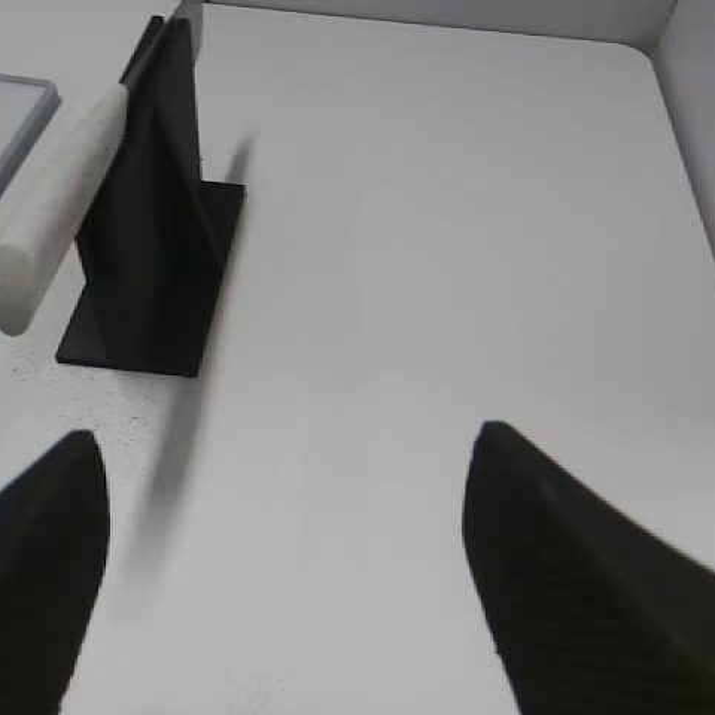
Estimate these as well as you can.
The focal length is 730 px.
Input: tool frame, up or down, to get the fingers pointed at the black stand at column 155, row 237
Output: Down.
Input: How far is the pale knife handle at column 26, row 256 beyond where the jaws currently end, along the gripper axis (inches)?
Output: About 5.4 inches.
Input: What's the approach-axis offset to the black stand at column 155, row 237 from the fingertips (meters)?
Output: About 0.269 meters.
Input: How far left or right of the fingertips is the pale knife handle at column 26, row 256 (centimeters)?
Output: Left: 8.6 centimeters.
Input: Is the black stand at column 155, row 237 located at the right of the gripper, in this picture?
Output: No.
